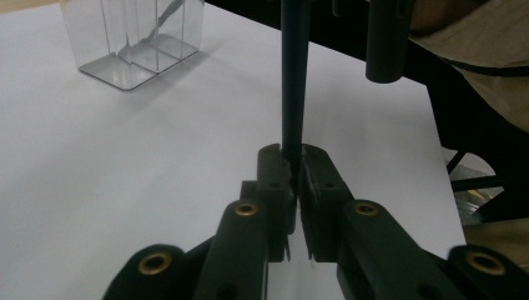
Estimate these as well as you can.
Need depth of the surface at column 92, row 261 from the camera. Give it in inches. roughly 5.6 in
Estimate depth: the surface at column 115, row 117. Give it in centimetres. roughly 21.9 cm
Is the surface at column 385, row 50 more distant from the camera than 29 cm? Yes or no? no
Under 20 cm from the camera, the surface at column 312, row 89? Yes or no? no
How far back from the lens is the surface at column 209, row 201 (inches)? roughly 7.3 in
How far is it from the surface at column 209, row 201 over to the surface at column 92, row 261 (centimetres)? roughly 7.3 cm
